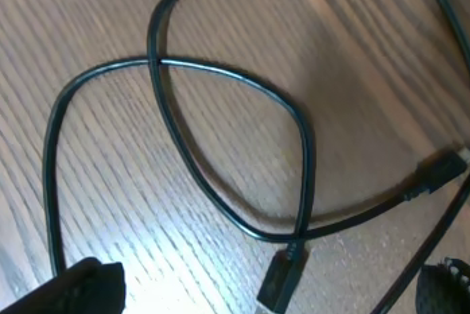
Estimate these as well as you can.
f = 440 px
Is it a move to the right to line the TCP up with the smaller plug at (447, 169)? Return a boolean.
True
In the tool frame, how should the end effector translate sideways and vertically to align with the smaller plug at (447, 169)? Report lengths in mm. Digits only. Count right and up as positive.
82, -33
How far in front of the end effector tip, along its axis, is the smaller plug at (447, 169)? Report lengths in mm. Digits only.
103
